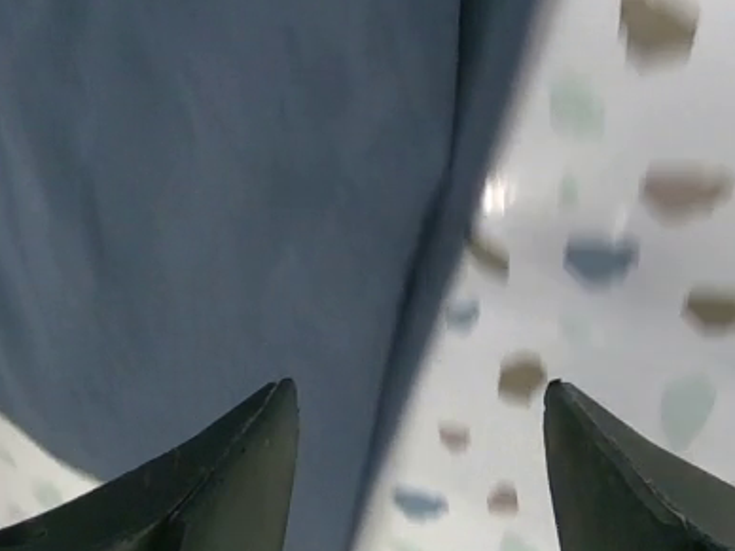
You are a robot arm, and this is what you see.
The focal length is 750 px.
### Estimate the real-world distance between the spot at pixel (243, 248) and the spot at pixel (16, 55). (Unit: inches) Tell me briefly.
roughly 3.8 inches

### How far is the spot at pixel (93, 10) from where the picture was taken? (Unit: inches) Tell me briefly.
Somewhere near 9.0 inches.

### Report the depth value at the spot at pixel (48, 35). (Unit: inches) Tell me briefly.
Approximately 9.4 inches.

### Tell me the depth offset from the spot at pixel (699, 247) to the spot at pixel (16, 55). (Unit: inches) Tell me briefly.
The spot at pixel (16, 55) is 2.8 inches farther back.

### Depth estimate for the spot at pixel (597, 468), please. (Unit: inches) Tell me briefly.
About 4.1 inches.

